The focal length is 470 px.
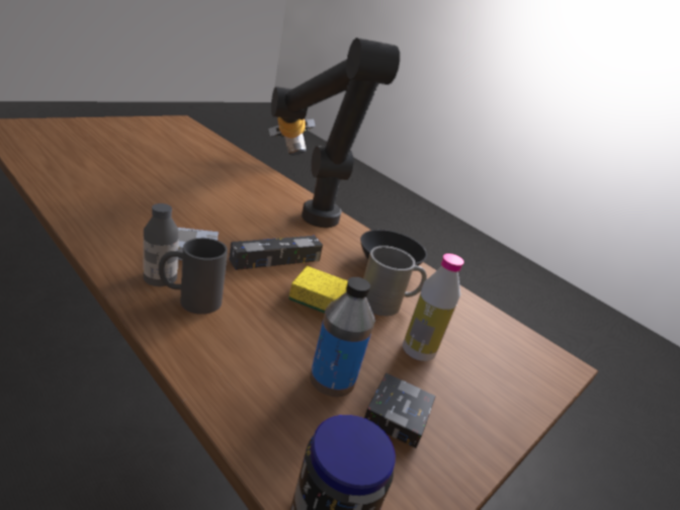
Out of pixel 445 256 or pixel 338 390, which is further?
pixel 445 256

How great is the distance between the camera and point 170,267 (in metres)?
0.78

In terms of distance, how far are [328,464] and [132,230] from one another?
68.1 cm

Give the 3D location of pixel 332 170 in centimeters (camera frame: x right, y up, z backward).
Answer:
(-1.7, 18.8, -104.2)

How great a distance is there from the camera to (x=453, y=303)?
0.71 meters

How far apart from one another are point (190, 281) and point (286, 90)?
2.032ft

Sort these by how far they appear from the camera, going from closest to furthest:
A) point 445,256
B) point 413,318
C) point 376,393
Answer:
point 376,393, point 445,256, point 413,318

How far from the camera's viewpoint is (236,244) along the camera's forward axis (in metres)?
0.88

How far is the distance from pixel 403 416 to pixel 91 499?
3.760ft

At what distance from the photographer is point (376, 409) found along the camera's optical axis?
0.61 meters

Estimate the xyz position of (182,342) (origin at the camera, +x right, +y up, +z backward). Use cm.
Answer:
(-23.1, -12.9, -68.2)

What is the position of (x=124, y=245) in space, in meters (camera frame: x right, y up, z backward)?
(-0.403, 0.018, -0.867)

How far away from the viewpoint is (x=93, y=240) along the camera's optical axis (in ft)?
2.82

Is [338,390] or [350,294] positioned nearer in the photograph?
[350,294]

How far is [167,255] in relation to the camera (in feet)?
2.35

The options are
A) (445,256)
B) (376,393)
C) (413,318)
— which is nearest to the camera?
(376,393)

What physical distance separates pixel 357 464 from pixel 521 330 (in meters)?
0.58

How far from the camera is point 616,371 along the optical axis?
2.38 m

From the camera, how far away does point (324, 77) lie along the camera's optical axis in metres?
0.97

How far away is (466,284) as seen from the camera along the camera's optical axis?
2836mm

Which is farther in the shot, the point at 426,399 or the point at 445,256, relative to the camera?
the point at 445,256

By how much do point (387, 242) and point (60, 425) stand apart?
1227 mm

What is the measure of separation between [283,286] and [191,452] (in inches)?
36.75
